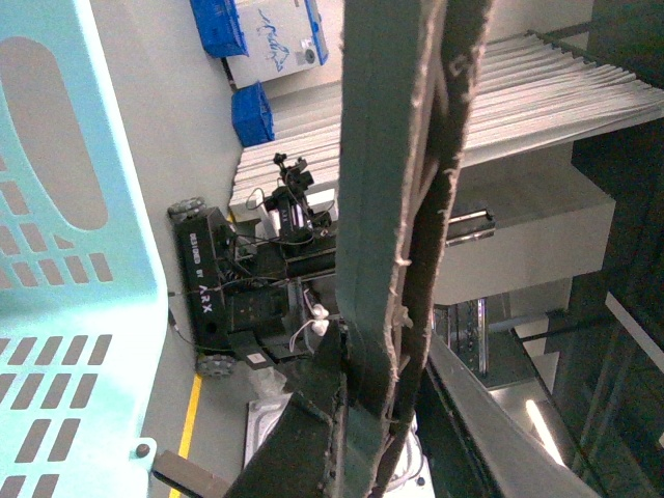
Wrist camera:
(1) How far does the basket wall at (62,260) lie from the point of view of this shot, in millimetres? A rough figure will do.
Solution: 260 millimeters.
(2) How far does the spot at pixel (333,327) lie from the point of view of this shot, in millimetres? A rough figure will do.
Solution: 85 millimeters.
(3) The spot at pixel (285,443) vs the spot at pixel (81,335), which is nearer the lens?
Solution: The spot at pixel (285,443).
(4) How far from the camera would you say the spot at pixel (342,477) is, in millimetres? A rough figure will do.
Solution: 99 millimeters.
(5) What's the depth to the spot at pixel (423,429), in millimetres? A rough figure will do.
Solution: 81 millimeters.
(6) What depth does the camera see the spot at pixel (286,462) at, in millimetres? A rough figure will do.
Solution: 60 millimeters.
